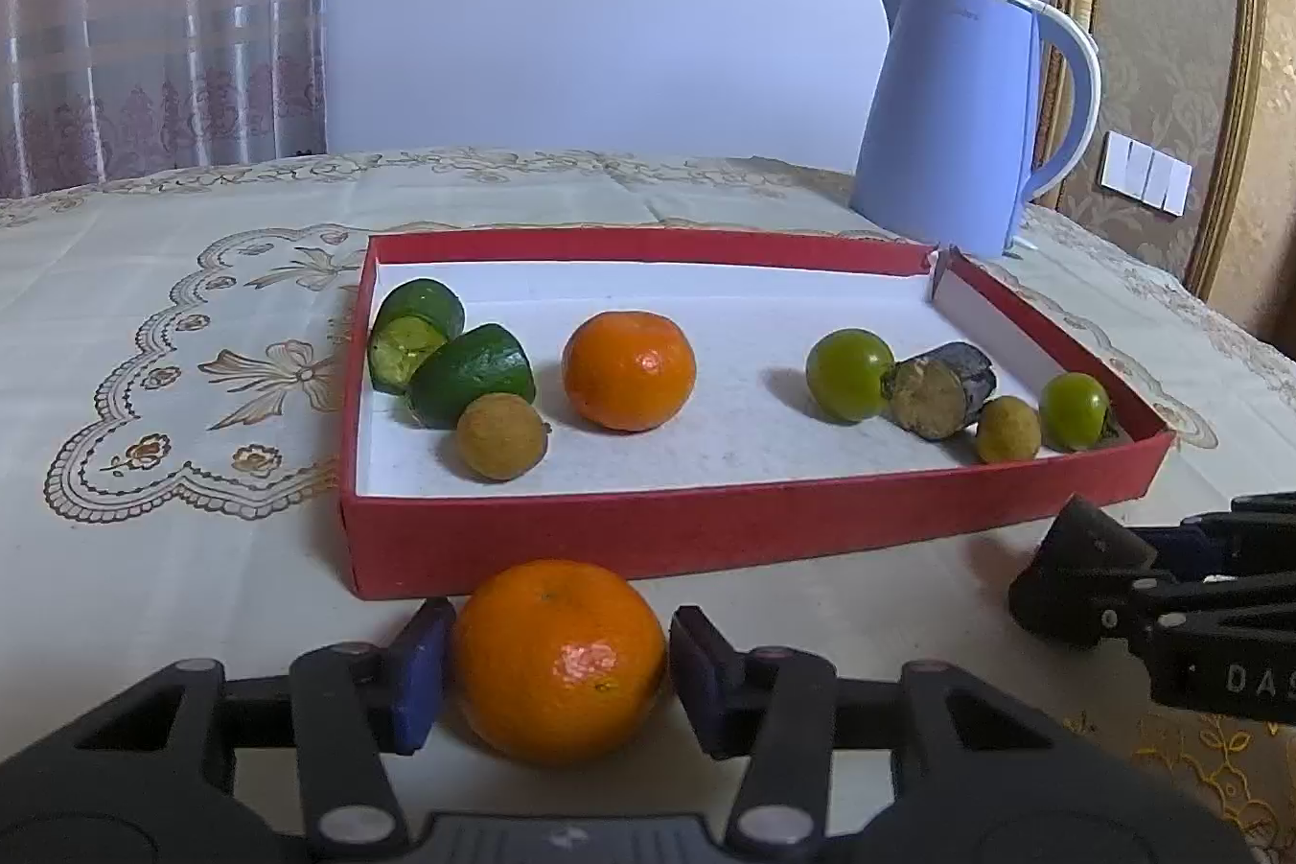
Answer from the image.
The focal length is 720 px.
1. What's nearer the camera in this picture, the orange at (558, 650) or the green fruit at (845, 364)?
the orange
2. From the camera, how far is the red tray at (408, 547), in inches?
6.5in
